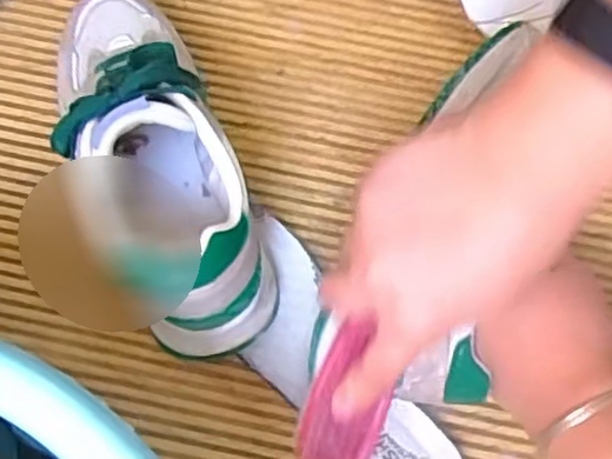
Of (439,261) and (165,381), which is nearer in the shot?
(439,261)

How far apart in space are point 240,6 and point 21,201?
0.657 ft

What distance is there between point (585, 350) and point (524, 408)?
40 millimetres

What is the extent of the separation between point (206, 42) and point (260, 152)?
0.290 ft

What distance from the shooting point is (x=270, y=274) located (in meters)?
0.439

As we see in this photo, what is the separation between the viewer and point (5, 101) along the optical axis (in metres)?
0.489

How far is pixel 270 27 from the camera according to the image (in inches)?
20.02

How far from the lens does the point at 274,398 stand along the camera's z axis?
44.5cm

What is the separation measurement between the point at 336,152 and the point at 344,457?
0.671 ft

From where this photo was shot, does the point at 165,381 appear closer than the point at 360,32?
Yes

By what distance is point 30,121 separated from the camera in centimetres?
48.6

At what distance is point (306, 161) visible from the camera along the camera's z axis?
487 mm

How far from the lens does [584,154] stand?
27.8cm

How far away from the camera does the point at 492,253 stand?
0.974 ft

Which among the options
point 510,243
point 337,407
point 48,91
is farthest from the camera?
point 48,91

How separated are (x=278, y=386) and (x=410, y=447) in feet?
0.283

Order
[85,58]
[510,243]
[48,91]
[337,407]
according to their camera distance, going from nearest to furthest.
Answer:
[510,243], [337,407], [85,58], [48,91]

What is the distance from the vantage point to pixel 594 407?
0.323 metres

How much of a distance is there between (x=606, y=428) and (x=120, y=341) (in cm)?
28.2

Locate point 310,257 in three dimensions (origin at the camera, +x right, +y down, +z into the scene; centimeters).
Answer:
(0.3, 1.8, 46.4)

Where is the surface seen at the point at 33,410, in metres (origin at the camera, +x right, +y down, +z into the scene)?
(-0.113, 0.075, 0.299)

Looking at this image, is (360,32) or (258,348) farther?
(360,32)

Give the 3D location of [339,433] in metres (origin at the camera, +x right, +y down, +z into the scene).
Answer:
(0.017, 0.105, 0.373)
